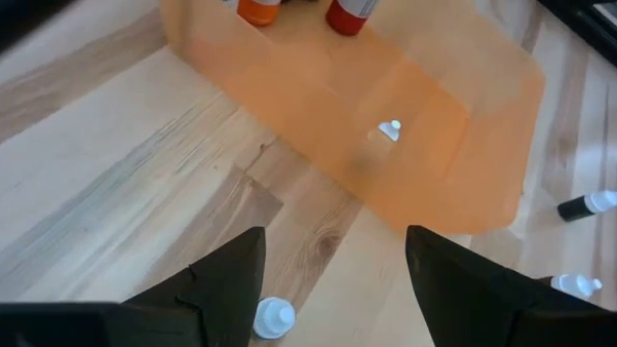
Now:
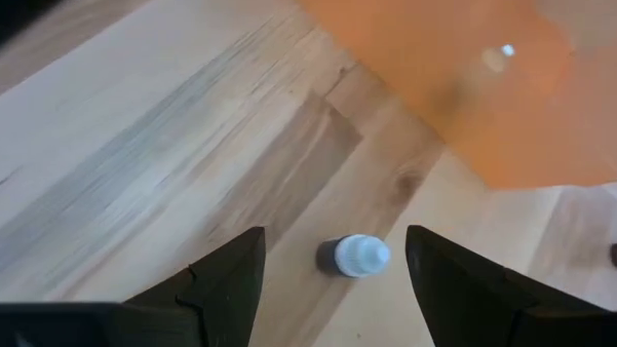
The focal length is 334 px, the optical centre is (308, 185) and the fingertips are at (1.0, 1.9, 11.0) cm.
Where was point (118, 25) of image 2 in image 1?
[48, 119]
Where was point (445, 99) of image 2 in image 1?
[354, 165]
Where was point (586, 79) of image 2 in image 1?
[479, 139]
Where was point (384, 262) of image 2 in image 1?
[288, 323]
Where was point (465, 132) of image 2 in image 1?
[375, 193]
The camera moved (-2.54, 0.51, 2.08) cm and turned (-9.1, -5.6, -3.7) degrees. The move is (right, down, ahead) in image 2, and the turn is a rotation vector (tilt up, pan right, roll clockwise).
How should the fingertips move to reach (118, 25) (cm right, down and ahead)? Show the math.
In image 1: (48, 119)
Lens distortion: small
With the camera's turn undone = (48, 119) rotated by (9.1, 5.6, 3.7) degrees = (92, 53)
Shift in y = 53 - 25 = 28 px
Pixels from centre = 53 - 185 = -132 px
Depth = (focal length * move down - pixels from centre * move ahead) / shift = (334 * 0.51 - (-132) * 2.08) / 28 = (170.34 - (-274.56)) / 28 = 444.9 / 28 = 15.9 cm
Right of the camera: about -9.2 cm
Down from the camera: about -7.7 cm
From the fingertips = (right, down, depth) - fingertips = (-9.2, -7.7, 15.9) - (1.0, 1.9, 11.0) = (-10.2, -9.6, 4.9) cm
Between the fingers? no
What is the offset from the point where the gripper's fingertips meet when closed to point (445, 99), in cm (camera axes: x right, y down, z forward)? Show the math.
In image 1: (354, 165)
Lens distortion: small
With the camera's turn undone = (354, 165) rotated by (9.1, 5.6, 3.7) degrees = (392, 114)
Shift in x = 392 - 445 = -53 px
Pixels from centre = 392 - 308 = 84 px
Depth = (focal length * move right - pixels from centre * move ahead) / shift = (334 * (-2.54) - 84 * 2.08) / (-53) = (-848.36 - 174.72) / (-53) = -1023.08 / (-53) = 19.3 cm
Right of the camera = (x - centre x) * depth / focal length = (445 - 308) * 19.3 / 334 = 7.9 cm
Down from the camera = (y - centre y) * depth / focal length = (99 - 185) * 19.3 / 334 = -5.0 cm
From the fingertips = (right, down, depth) - fingertips = (7.9, -5.0, 19.3) - (1.0, 1.9, 11.0) = (6.9, -6.9, 8.3) cm
Between the fingers? no
